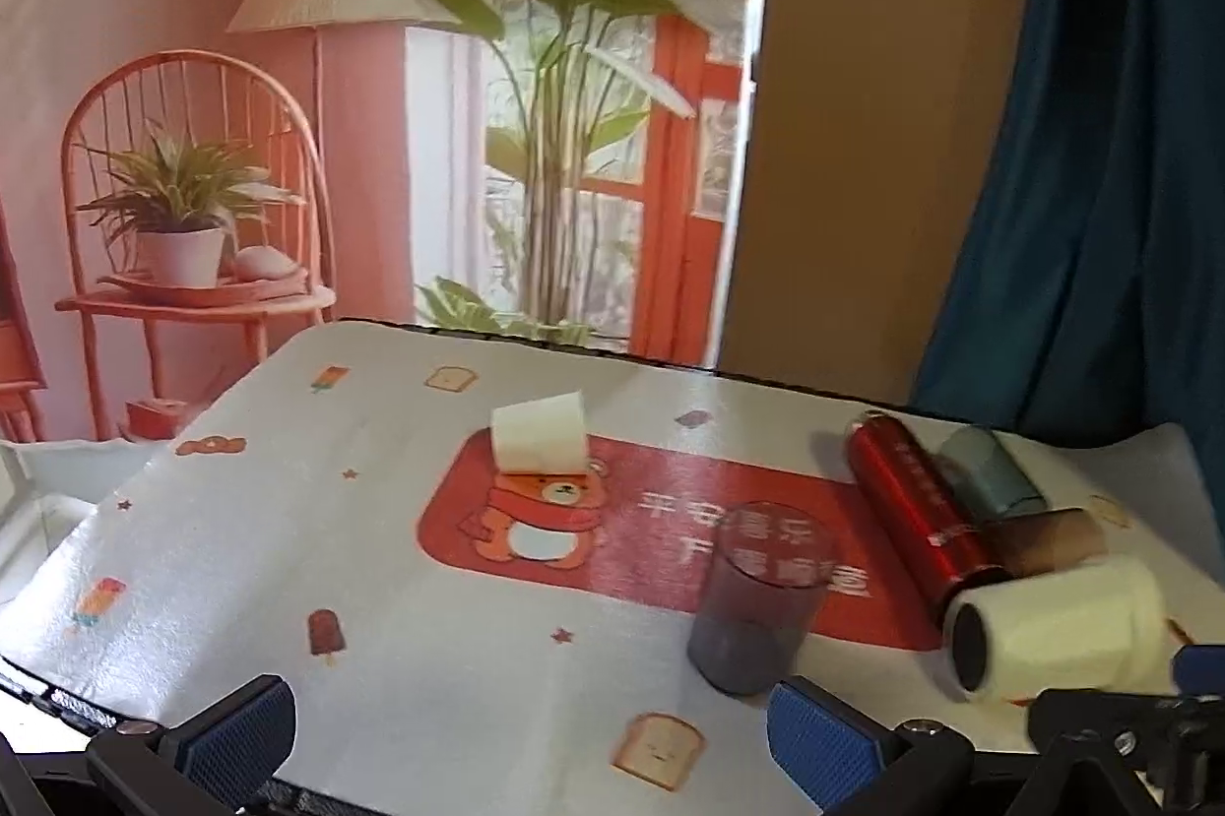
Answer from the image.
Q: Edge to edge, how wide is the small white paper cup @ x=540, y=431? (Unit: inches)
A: Just about 3 inches.
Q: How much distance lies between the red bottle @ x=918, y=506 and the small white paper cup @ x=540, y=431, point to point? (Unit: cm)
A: 27 centimetres
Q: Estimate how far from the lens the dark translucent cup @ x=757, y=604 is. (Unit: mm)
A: Approximately 358 millimetres.
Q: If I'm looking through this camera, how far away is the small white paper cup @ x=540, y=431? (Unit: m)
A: I'd estimate 0.52 metres.
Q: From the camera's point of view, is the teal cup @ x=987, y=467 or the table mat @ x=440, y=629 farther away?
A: The teal cup is the farther one.
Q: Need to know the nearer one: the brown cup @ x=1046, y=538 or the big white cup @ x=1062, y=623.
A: Should be the big white cup.
